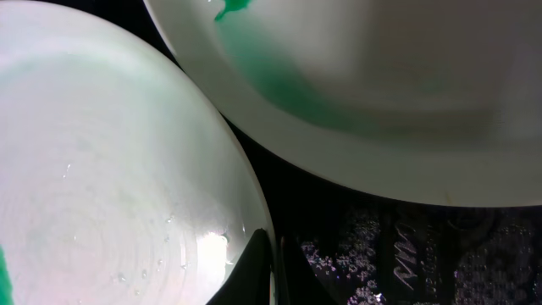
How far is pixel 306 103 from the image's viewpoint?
3.65 inches

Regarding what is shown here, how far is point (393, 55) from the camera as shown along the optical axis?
0.089 meters

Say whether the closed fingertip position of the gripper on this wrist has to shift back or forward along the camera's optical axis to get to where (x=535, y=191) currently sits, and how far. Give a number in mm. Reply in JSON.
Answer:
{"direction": "back", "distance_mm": 28}

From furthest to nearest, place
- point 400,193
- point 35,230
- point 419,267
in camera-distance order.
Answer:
1. point 35,230
2. point 419,267
3. point 400,193

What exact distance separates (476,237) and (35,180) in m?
0.176

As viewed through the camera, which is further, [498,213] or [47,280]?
[47,280]

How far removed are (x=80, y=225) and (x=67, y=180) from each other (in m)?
0.021

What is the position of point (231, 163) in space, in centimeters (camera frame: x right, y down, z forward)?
(-1.4, 0.5, 10.4)

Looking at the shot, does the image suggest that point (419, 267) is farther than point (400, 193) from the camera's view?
Yes

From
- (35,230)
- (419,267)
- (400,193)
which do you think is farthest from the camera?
(35,230)

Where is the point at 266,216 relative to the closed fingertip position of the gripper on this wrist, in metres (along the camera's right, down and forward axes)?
(-0.001, -0.011, 0.006)

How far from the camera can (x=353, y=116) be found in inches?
3.59

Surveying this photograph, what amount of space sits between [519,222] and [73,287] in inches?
7.00

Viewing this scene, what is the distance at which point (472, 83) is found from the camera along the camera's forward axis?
3.41 inches

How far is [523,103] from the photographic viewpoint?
0.084m

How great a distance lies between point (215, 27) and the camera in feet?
0.303

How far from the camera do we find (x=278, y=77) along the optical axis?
0.094 meters

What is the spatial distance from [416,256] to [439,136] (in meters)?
0.043

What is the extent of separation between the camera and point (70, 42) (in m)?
0.108

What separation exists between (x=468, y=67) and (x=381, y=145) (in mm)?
37

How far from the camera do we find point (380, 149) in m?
0.085

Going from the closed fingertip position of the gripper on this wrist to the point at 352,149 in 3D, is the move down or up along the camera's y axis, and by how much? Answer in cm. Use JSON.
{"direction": "up", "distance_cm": 3.5}

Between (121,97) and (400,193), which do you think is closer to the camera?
(400,193)

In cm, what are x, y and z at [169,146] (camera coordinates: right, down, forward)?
(-3.8, -0.2, 10.7)

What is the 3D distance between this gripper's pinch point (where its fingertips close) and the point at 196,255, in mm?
34

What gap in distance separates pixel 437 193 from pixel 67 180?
13.9 cm

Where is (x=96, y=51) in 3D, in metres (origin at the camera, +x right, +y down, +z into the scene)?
(-0.068, -0.040, 0.108)
